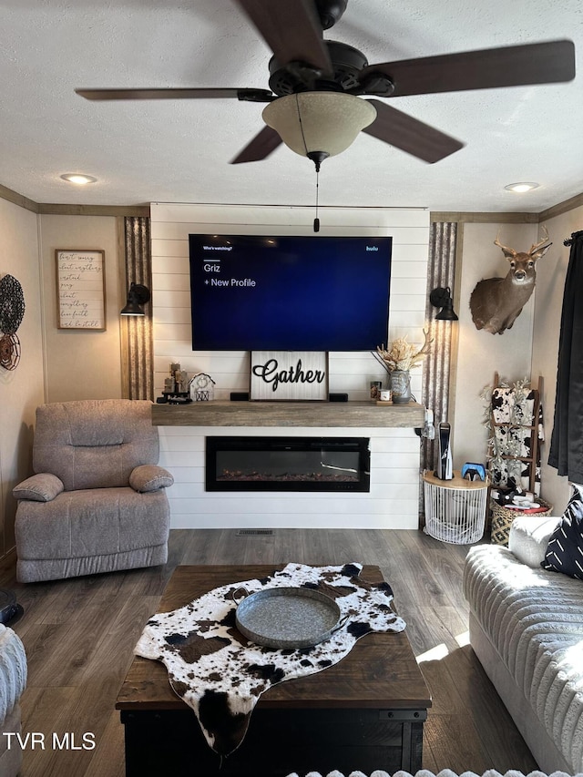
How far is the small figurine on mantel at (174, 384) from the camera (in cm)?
411.7
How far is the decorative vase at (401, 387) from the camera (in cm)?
414.1
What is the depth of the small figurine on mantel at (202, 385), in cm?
422.3
